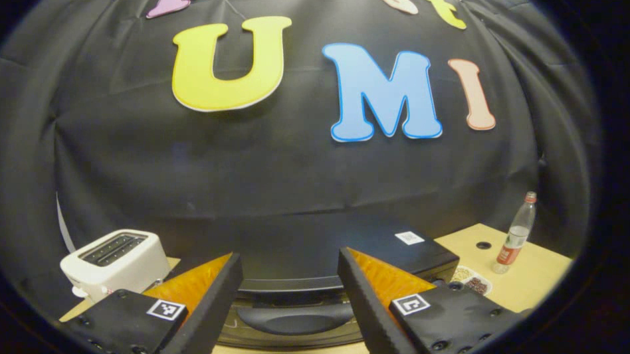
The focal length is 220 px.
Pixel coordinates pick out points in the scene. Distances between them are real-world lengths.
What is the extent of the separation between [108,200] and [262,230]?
1.718 ft

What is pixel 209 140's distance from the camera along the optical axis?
1.502ft

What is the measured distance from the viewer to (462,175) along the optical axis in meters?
0.576

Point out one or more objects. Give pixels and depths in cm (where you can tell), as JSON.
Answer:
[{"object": "white toaster", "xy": [116, 261]}, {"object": "black electric oven", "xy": [382, 252], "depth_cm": 25.2}, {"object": "bottle", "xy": [515, 234]}]

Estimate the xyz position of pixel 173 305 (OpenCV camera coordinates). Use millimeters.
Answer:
(-57, 67, 61)

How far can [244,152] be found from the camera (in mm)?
477

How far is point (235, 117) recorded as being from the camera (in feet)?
1.524

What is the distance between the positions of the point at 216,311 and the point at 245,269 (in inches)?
5.92

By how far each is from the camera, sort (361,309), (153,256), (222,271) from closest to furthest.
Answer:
(361,309) → (222,271) → (153,256)

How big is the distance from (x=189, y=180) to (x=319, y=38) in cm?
57.1

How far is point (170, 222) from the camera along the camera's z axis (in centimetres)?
45.9

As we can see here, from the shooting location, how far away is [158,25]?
37.9 cm

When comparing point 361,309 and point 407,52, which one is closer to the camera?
point 361,309

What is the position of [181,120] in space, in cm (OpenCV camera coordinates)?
(-32.8, -15.7, 43.5)

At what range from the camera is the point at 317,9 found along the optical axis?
18.61 inches

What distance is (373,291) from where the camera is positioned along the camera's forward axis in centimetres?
9.2

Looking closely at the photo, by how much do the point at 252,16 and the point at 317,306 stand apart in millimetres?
758
